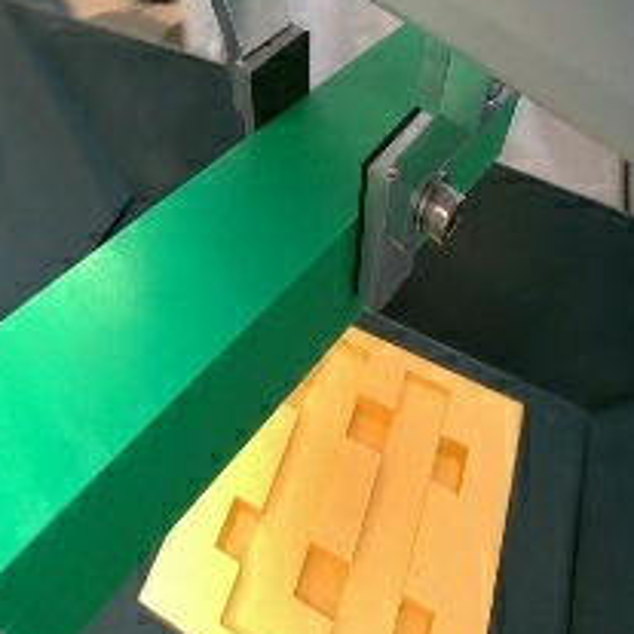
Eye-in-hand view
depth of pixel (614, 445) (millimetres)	421
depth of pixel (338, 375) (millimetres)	423
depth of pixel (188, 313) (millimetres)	98
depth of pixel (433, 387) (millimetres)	417
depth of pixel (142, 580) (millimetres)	384
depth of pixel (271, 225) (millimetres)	112
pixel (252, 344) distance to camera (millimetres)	101
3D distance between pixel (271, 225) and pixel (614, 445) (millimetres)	423
